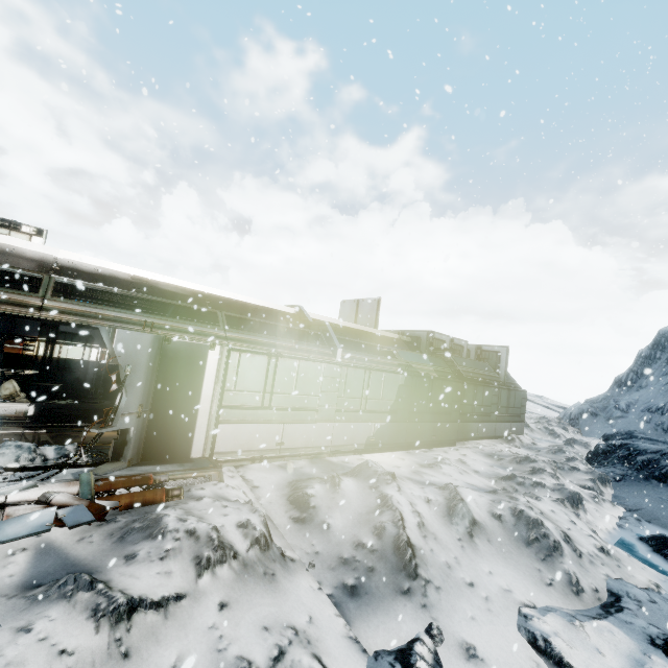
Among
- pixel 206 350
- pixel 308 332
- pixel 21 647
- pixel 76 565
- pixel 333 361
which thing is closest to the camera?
pixel 21 647

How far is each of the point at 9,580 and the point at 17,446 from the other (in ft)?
11.3

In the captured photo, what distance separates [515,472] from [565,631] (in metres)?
7.58

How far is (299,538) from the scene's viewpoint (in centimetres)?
621

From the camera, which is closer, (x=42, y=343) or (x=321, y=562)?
(x=321, y=562)

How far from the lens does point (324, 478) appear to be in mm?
7676

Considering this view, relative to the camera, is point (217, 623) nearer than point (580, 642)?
Yes

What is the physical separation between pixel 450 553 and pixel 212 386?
615 centimetres

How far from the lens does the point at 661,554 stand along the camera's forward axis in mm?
8734

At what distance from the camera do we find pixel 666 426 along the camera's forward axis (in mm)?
24781

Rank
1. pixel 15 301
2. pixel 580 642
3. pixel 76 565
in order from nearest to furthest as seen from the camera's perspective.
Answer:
pixel 76 565 → pixel 580 642 → pixel 15 301

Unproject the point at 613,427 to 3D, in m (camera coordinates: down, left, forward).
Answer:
(7.42, -22.18, 26.53)

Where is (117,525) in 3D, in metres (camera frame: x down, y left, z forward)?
(2.84, 3.21, 4.95)

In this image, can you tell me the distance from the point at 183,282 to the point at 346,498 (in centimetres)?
780

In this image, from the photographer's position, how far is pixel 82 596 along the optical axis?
3.49m

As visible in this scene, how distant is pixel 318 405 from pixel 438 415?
6310 millimetres

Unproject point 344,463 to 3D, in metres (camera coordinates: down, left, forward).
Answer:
(3.81, -0.32, 9.79)

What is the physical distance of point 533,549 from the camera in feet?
23.3

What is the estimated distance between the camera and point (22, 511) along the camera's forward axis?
15.5 ft

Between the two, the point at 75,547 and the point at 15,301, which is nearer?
the point at 75,547

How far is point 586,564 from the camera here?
707 cm

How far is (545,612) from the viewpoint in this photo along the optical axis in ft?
18.5

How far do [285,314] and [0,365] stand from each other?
10148mm
